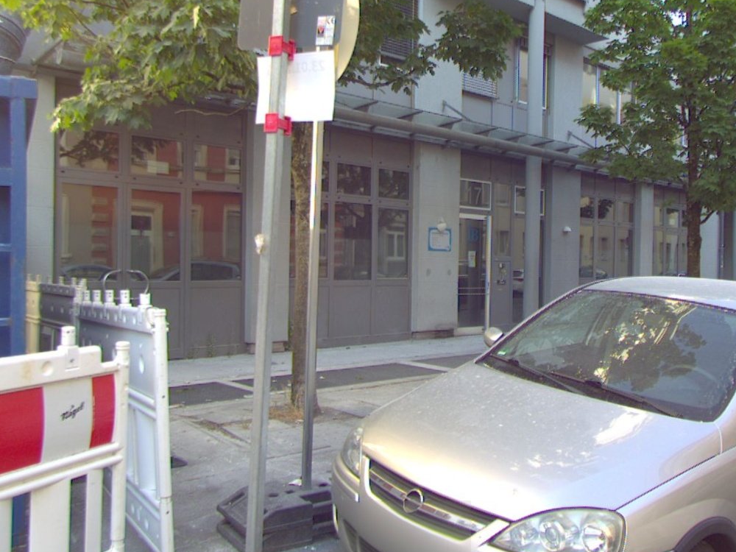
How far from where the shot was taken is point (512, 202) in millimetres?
14902

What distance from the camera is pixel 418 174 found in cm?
1294

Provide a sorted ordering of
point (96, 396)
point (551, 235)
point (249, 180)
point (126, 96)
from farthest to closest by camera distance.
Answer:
point (551, 235) → point (249, 180) → point (126, 96) → point (96, 396)

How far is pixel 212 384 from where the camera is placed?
8.03 metres

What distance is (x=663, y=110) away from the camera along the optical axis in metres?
9.62

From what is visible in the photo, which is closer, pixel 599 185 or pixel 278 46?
pixel 278 46

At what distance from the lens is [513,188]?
14.9 meters

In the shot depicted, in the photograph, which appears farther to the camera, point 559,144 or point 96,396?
point 559,144

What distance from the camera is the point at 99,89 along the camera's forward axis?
5.35 m

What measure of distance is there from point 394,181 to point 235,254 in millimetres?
3934

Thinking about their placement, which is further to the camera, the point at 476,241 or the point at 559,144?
the point at 476,241

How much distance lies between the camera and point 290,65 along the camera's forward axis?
7.84ft

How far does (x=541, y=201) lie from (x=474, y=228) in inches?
54.7

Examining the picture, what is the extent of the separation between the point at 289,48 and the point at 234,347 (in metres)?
8.66

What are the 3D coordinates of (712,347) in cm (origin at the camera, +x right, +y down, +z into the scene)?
(160, 32, 333)

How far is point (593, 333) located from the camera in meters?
3.65

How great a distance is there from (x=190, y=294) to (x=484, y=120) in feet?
23.1

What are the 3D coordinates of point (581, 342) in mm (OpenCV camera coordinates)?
(1080, 322, 3651)

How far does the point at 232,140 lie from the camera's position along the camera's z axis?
10.6 m

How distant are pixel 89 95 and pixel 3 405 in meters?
3.12

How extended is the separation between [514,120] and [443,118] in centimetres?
331

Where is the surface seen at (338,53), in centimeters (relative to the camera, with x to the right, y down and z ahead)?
(-9, -69, 234)

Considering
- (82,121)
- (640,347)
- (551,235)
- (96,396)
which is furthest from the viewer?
(551,235)
